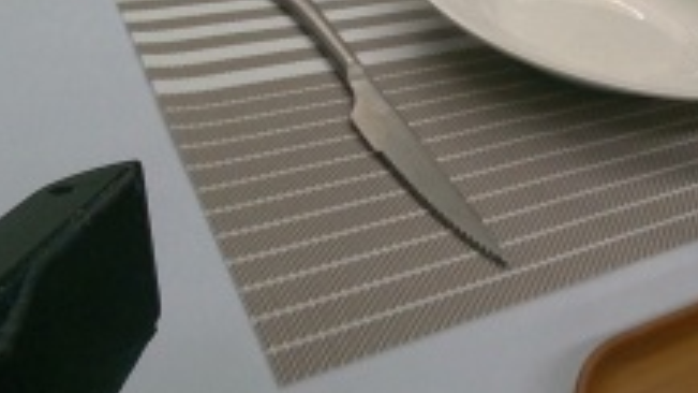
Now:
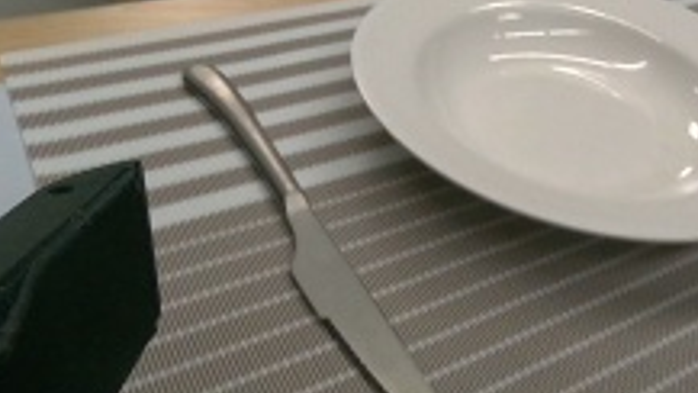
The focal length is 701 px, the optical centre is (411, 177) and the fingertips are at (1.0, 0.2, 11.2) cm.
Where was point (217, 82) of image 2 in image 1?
out of view
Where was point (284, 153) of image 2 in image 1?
[345, 39]
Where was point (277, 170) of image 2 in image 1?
[340, 50]
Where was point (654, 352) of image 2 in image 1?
[667, 197]
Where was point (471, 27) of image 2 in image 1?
out of view
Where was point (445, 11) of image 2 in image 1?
out of view
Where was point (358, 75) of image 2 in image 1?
out of view
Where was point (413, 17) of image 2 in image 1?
out of view
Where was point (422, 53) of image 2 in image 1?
out of view
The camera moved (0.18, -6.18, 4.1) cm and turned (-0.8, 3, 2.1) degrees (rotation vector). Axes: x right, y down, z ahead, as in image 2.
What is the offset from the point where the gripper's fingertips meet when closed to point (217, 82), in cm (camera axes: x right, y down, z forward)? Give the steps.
Match in image 1: out of view, so can't triangulate
Depth by eye ≈ 33.1 cm
Right of the camera = (x − centre x) × depth / focal length = (217 − 411) × 33.1 / 701 = -9.2 cm
Down from the camera = (y − centre y) × depth / focal length = (82 − 177) × 33.1 / 701 = -4.5 cm
Offset = (right, down, depth) − fingertips = (-9.2, -4.5, 33.1) − (1.0, 0.2, 11.2) = (-10.2, -4.7, 21.9) cm
Between the fingers? no
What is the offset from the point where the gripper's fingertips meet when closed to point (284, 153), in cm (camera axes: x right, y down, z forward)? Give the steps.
Match in image 1: (345, 39)
Lens distortion: small
With the camera's turn undone = (345, 39) rotated by (0.8, -3, -2.1) degrees = (302, 31)
Parallax in y = 31 − 153 = -122 px
Pixels from centre = 31 − 177 = -146 px
Depth = (focal length × move down − pixels from centre × move ahead) / parallax = (701 × (-6.18) − (-146) × 4.1) / (-122) = (-4332.18 − (-598.6)) / (-122) = -3733.58 / (-122) = 30.6 cm
Right of the camera = (x − centre x) × depth / focal length = (284 − 411) × 30.6 / 701 = -5.5 cm
Down from the camera = (y − centre y) × depth / focal length = (153 − 177) × 30.6 / 701 = -1.0 cm
Offset = (right, down, depth) − fingertips = (-5.5, -1.0, 30.6) − (1.0, 0.2, 11.2) = (-6.5, -1.2, 19.4) cm
Between the fingers? no
